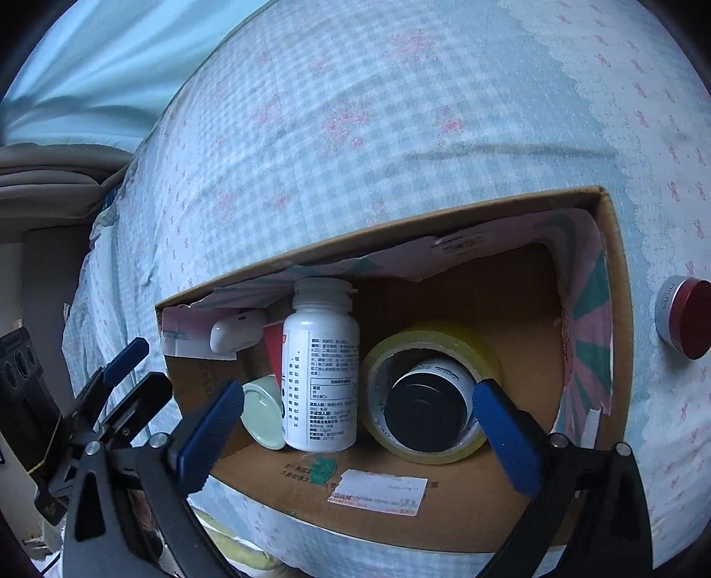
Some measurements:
> Given pixel 532,213 and pixel 261,511, return the one closer to the camera.
pixel 532,213
> I'd like to know the distance between pixel 345,453 and pixel 532,213.
roughly 21.3cm
> Pixel 175,117 vs pixel 313,463, which is nearer the lens?
pixel 313,463
> Depth of pixel 318,259 from the viewer?
roughly 11.5cm
> How far from pixel 235,470 is pixel 313,463?
roughly 8.0cm
> What is the depth value of pixel 235,470?
roughly 20.4cm
